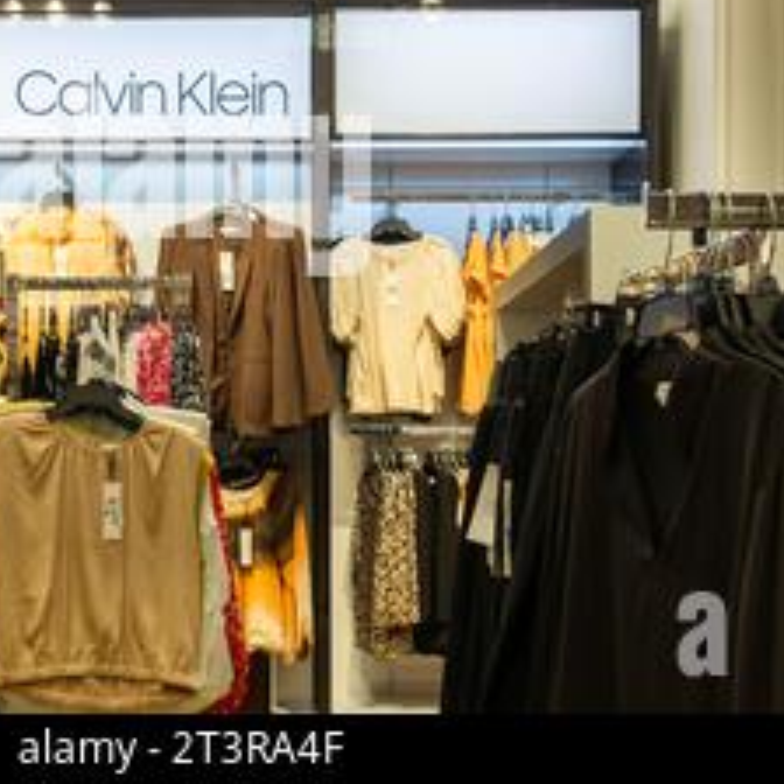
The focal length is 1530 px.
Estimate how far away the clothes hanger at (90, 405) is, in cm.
305.3
